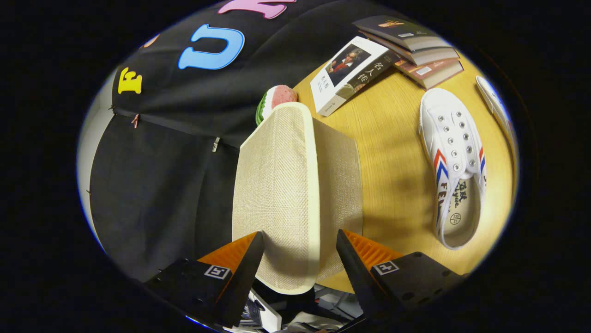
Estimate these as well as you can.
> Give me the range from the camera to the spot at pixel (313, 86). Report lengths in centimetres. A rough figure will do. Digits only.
41
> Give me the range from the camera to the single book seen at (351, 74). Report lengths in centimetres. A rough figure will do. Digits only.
25
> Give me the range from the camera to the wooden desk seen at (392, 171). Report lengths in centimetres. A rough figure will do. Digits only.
22
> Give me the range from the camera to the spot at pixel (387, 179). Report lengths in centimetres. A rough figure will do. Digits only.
23
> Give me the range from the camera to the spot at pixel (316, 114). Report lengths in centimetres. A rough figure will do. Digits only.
44
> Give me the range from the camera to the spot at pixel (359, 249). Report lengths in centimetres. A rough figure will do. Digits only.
10
